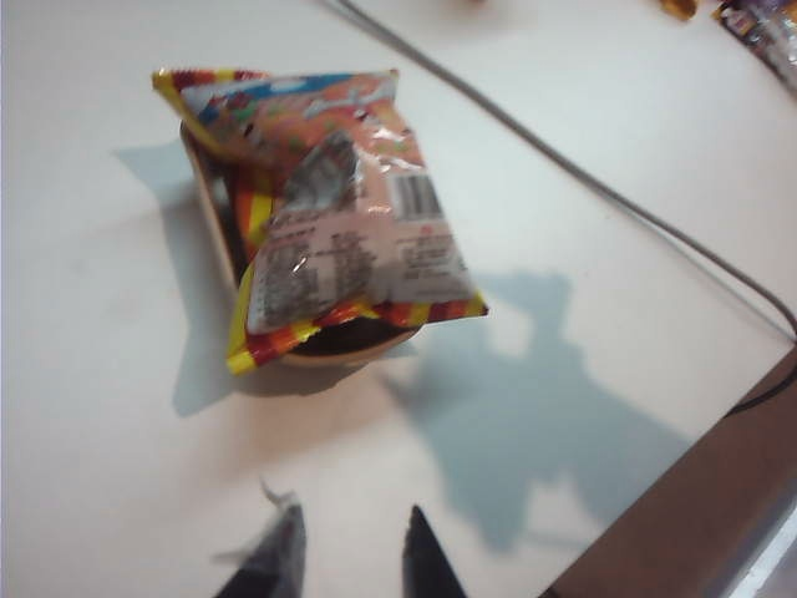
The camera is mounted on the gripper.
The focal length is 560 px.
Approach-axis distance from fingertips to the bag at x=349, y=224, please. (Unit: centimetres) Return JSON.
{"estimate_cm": 18.0}

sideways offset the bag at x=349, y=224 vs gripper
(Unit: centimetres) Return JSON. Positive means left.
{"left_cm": 2.0}

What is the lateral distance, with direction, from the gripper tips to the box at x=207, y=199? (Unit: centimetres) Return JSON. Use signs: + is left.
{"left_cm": 10.3}

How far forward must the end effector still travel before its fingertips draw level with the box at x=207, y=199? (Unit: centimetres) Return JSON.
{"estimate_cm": 23.1}

